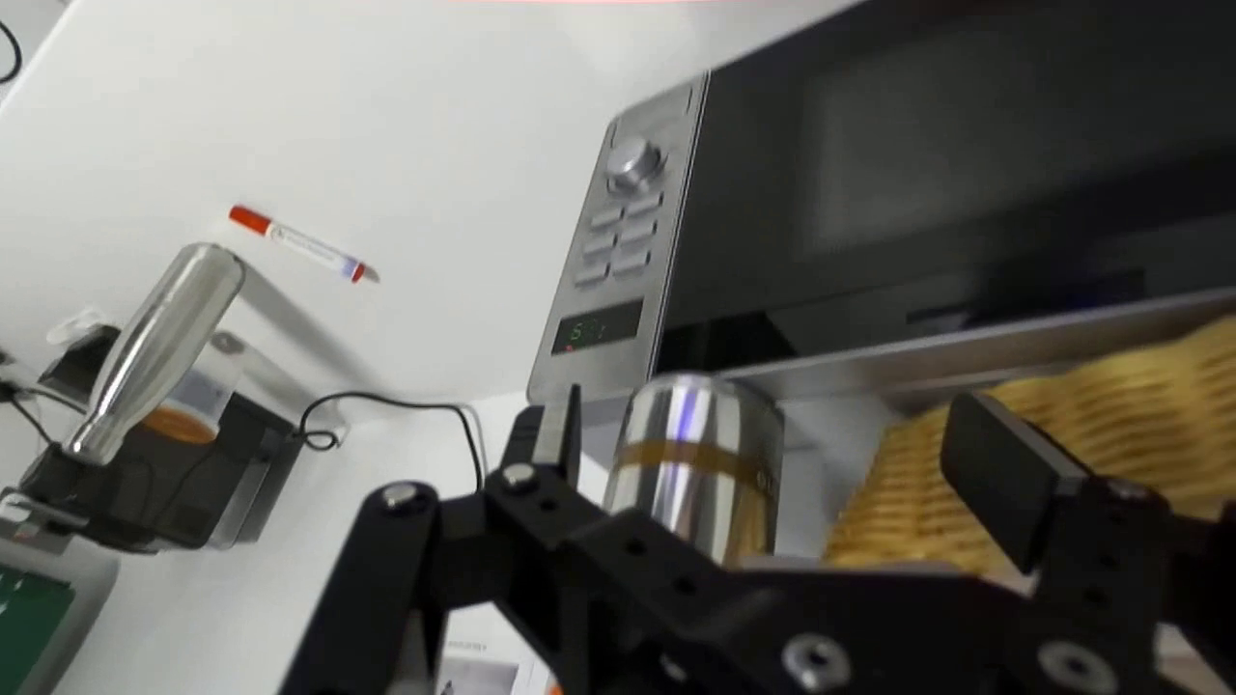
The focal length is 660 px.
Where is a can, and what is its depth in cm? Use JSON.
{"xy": [695, 454], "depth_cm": 25.6}
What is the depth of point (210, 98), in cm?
56.7
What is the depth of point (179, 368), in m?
0.709
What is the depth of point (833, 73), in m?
0.358
